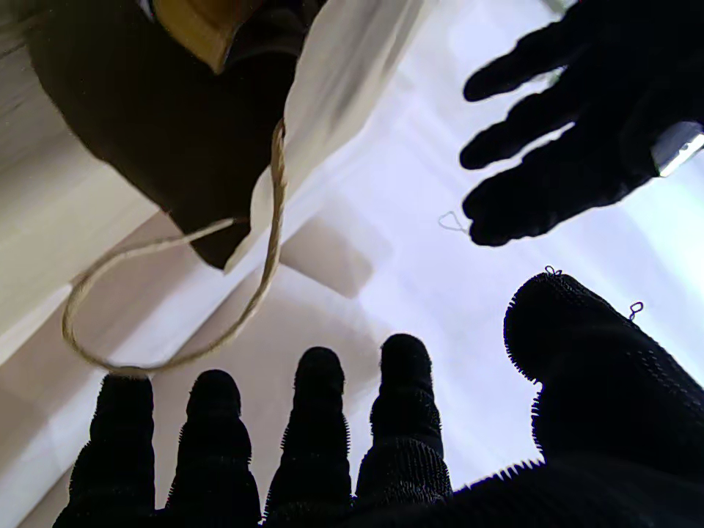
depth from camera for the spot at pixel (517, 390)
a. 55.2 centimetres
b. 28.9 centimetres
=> a
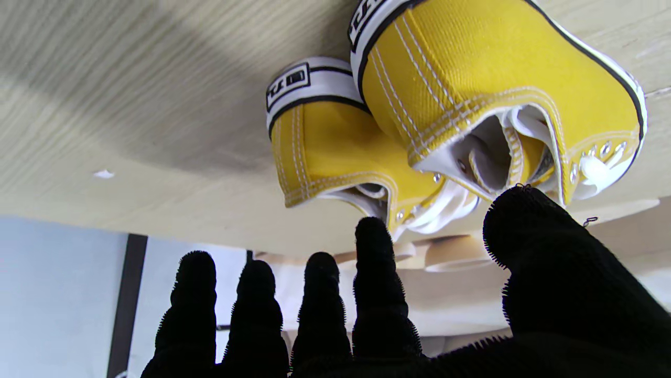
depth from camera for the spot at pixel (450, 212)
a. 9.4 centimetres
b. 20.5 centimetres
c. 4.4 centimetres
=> b
